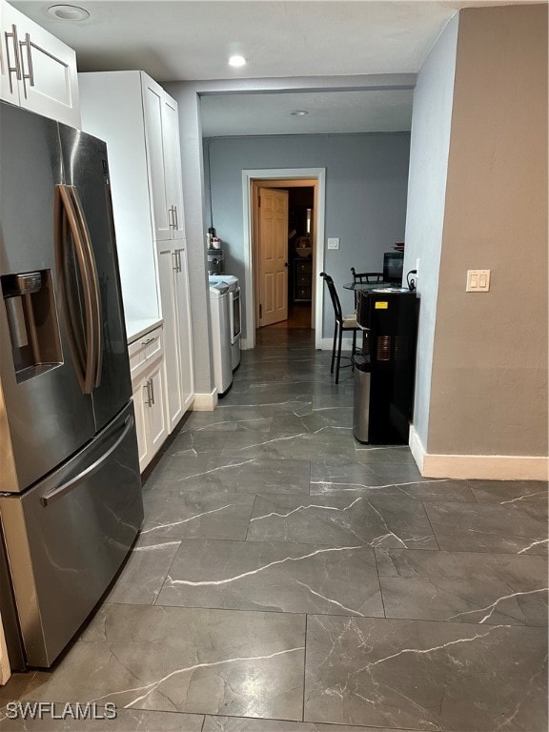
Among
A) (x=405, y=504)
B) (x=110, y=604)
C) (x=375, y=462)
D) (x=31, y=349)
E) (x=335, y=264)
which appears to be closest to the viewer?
(x=31, y=349)

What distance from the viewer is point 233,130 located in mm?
5043

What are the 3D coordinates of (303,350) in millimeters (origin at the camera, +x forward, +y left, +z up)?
(5785, -353, 191)

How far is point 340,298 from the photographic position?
5.73 meters

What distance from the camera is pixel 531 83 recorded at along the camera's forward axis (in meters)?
2.24

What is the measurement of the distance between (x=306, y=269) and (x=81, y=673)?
27.9ft

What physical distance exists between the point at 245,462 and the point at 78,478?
4.84ft

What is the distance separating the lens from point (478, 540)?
2.20m

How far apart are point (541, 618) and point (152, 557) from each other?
5.16ft

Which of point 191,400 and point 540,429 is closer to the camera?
point 540,429

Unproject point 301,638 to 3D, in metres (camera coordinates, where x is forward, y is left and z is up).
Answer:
(1.69, -0.10, -0.96)

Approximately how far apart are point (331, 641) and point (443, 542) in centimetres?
79

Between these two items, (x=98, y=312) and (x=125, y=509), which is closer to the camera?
(x=98, y=312)

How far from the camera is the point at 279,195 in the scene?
273 inches

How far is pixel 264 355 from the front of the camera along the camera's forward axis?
561cm

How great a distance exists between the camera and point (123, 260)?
2891mm

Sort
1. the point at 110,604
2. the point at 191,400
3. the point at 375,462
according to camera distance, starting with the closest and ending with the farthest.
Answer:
1. the point at 110,604
2. the point at 375,462
3. the point at 191,400

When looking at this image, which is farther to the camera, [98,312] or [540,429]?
[540,429]

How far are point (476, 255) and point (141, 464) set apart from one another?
6.84ft

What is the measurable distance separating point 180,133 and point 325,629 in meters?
3.21

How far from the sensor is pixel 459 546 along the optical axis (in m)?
2.16

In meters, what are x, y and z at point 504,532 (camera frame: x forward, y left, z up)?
(2.26, -1.09, -0.79)

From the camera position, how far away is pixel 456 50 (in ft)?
7.44
